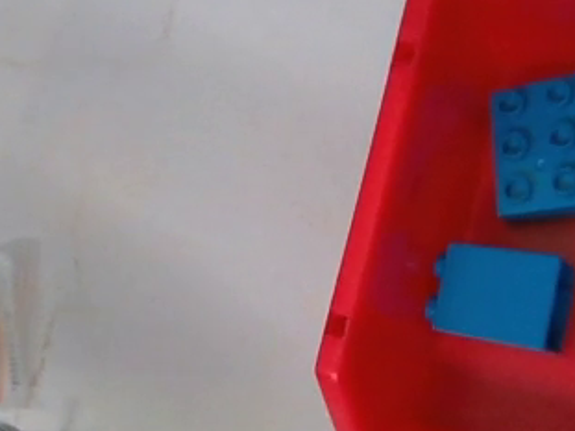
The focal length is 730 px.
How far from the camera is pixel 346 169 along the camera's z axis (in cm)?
33.3

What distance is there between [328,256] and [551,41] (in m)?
0.12

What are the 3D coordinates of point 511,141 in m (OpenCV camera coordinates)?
(0.079, -0.026, 0.270)

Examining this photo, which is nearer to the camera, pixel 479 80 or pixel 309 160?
pixel 479 80

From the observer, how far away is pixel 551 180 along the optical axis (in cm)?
25.9

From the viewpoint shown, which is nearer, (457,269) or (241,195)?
(457,269)

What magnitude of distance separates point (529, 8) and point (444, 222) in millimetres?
76

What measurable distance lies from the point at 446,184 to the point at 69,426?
0.24m

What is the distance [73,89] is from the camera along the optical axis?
17.41 inches

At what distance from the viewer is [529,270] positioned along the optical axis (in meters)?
0.25

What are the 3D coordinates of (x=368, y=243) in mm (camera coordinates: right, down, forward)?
(25, 9, 232)

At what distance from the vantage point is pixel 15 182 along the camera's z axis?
0.45 meters

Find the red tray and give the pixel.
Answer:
(372, 274)

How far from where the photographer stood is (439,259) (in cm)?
26.9

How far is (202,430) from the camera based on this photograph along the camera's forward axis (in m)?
0.34

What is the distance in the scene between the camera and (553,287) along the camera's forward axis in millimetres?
243

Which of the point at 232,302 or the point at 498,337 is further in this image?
the point at 232,302

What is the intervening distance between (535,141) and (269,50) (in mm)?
152
